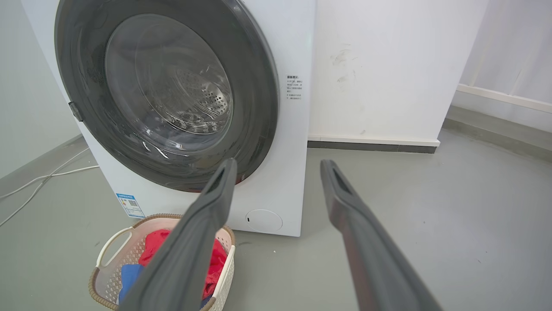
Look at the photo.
1. Where along the depth axis is the surface at (64,217), counting from the camera? A rough figure will do. Tell me briefly.
I'd estimate 80 centimetres.
2. Is the camera more than 200 centimetres away from the surface at (407,139)?
no
3. Quick sanity check: the surface at (216,50) more than 15 centimetres out from the camera?
yes
4. Next, the distance between the surface at (277,147) and the surface at (64,217). A rough figure will do. Tell me briefly.
Somewhere around 92 centimetres.
5. Can you tell how much farther the camera is from the surface at (501,85) than from the surface at (362,123)? A rough figure will do. Tell me briefly.
19 centimetres more distance.
6. Compare the depth of the surface at (277,147) and the surface at (492,58). Which is farther? Tell me briefly.
That's the surface at (492,58).
